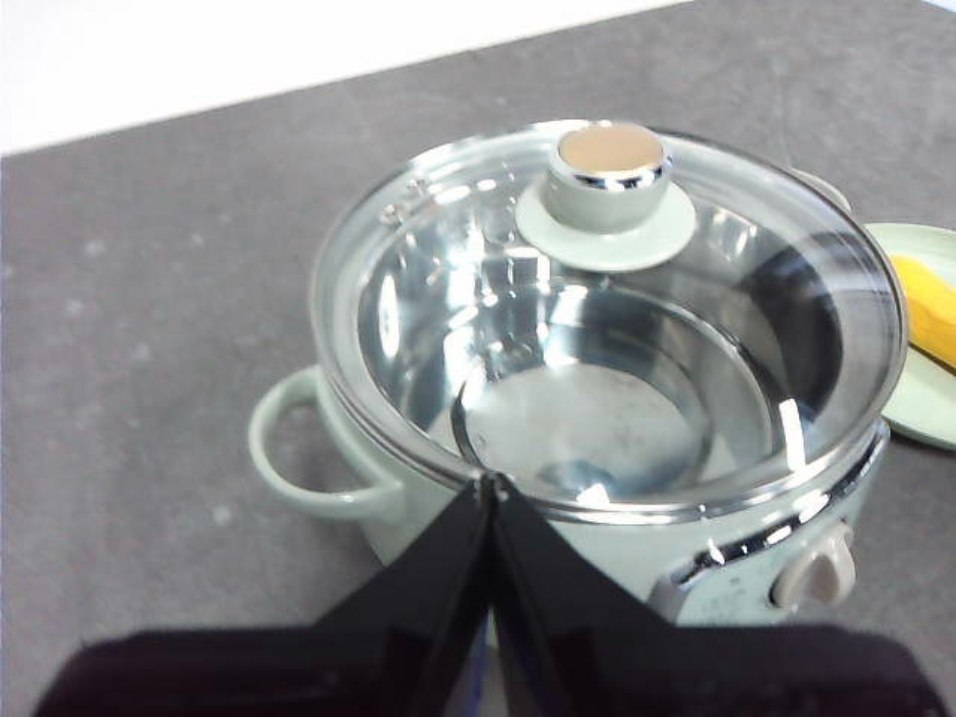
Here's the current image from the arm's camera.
To correct an aim that landed on the lid when the yellow corn was the target, which way in the image should it move, right or left?
A: right
B: left
A
If the goal is to get the yellow corn nearer the photo's vertical midline, should I tap its left or right side?
A: left
B: right
B
